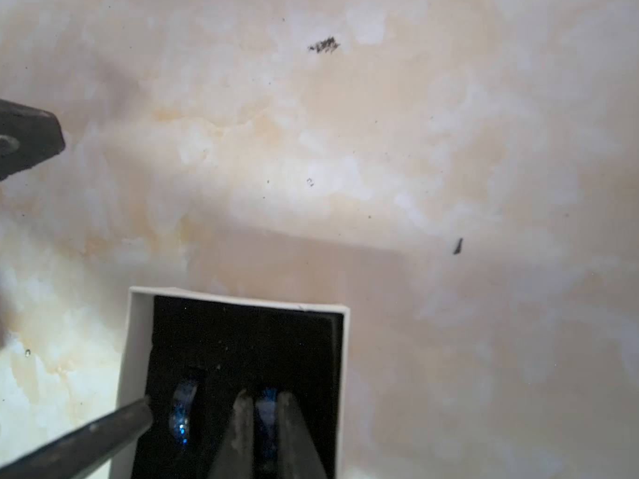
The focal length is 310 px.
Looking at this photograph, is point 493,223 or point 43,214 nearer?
point 493,223

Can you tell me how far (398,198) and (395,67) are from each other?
53mm

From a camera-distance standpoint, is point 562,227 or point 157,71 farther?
point 157,71

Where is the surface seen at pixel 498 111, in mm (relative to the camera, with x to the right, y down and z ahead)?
(66, -45, 131)

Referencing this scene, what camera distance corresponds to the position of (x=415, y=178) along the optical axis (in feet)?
0.43

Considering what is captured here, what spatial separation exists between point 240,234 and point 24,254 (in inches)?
5.09

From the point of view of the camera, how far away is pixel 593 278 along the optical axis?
0.397ft

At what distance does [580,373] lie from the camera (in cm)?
11.8

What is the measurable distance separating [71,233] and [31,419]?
0.09m

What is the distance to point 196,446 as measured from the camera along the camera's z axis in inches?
4.04

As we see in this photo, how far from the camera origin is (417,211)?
13.0 cm

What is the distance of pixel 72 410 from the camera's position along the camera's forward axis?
13.5cm

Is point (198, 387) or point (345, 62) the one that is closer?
point (198, 387)

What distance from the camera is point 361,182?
0.439ft

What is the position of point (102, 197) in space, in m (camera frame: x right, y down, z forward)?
(-0.114, -0.021, 0.148)

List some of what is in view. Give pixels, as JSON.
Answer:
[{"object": "black foam insert", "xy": [266, 333]}, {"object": "lift-off lid box", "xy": [139, 303]}]

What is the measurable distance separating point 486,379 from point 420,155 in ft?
0.26

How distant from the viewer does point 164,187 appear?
0.14m
